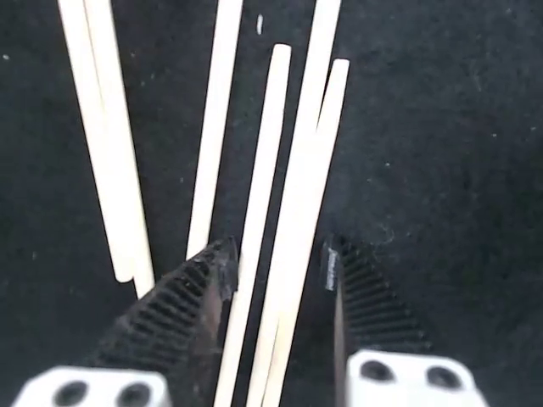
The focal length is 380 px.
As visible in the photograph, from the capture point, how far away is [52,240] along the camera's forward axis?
118 mm

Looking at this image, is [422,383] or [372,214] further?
[372,214]

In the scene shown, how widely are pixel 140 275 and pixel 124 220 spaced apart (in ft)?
0.060

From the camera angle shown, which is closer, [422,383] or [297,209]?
[422,383]

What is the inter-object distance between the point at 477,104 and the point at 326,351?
91 mm

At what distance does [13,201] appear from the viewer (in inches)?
4.48

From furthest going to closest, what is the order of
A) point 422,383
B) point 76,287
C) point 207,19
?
point 76,287
point 207,19
point 422,383

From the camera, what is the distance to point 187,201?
0.115 m

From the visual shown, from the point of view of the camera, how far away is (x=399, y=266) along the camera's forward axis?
0.123 meters

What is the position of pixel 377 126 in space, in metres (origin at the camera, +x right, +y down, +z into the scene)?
(0.031, -0.020, 0.109)

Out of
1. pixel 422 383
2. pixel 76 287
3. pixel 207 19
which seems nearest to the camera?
pixel 422 383

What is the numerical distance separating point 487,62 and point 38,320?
0.156 meters

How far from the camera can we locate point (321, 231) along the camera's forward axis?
119 mm

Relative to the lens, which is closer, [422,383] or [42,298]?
[422,383]

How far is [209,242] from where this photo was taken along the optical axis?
119 millimetres

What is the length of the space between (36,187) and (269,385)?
3.89 inches

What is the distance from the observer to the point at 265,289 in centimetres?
12.4

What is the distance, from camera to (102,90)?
10.2 centimetres

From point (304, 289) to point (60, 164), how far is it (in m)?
0.082

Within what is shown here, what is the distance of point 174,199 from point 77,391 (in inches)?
2.18

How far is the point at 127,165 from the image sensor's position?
0.355 feet

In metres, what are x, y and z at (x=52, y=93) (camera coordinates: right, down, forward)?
(-0.058, -0.028, 0.105)

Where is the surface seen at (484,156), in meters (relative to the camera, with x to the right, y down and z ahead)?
(0.063, -0.012, 0.113)
